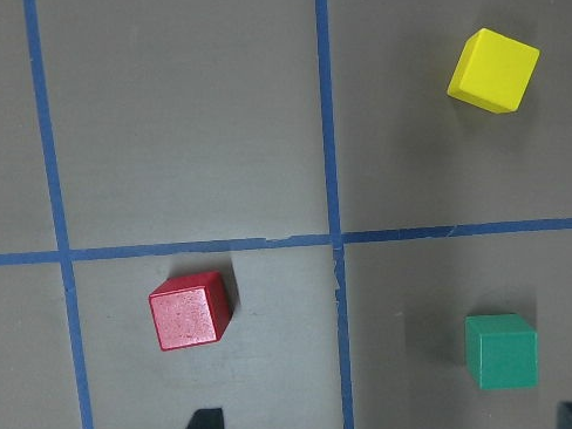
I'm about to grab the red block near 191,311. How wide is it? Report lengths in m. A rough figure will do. About 0.07 meters.
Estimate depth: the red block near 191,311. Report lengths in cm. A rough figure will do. About 44 centimeters.
